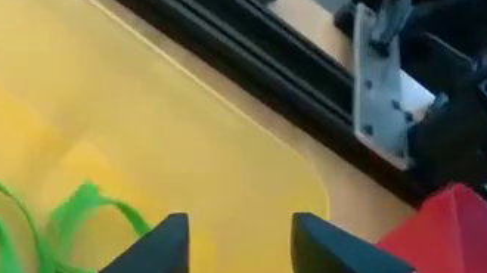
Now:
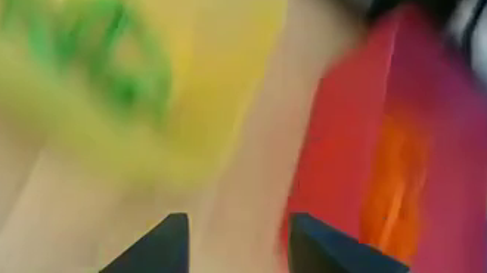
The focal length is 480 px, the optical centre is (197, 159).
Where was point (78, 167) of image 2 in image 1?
out of view
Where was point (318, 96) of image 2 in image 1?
out of view
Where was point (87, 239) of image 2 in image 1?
out of view
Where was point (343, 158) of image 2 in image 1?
out of view
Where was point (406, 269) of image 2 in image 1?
on the gripper
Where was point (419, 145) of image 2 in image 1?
out of view
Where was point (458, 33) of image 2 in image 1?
out of view
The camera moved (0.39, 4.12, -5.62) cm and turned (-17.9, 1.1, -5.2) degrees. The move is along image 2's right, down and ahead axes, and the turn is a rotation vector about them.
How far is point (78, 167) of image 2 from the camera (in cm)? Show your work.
Same point in image 1: out of view, so can't triangulate
Depth by eye ≈ 23.6 cm
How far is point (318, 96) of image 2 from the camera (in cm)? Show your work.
Same point in image 1: out of view, so can't triangulate
Depth by eye ≈ 34.4 cm
